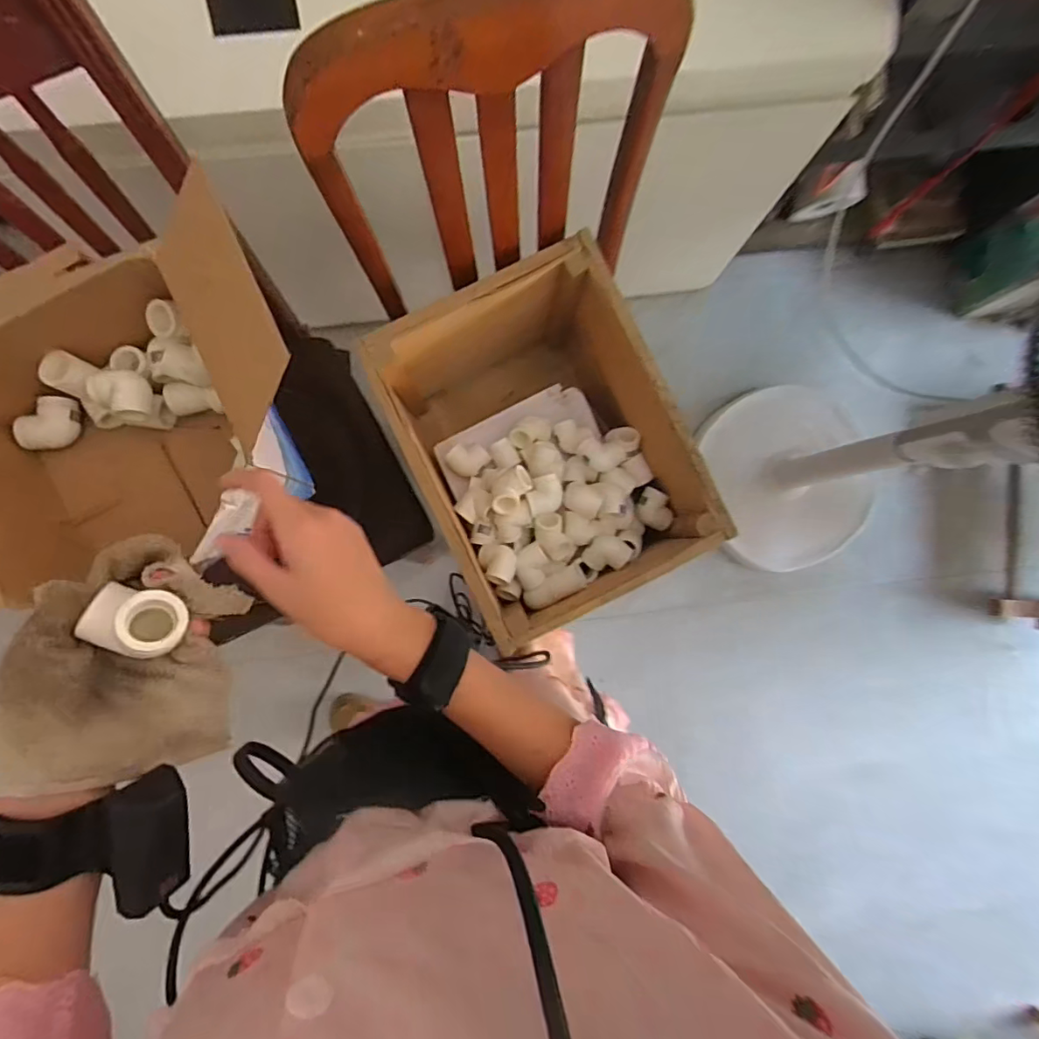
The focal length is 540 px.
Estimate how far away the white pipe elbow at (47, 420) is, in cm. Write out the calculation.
Endpoints: (12, 424), (82, 424)
Actual size ≈ 7.1 cm
Apparent size = 82 - 12 = 70 px
Depth = focal length · actual size / apparent size = 540 · 7.1 / 70 = 54.8 cm
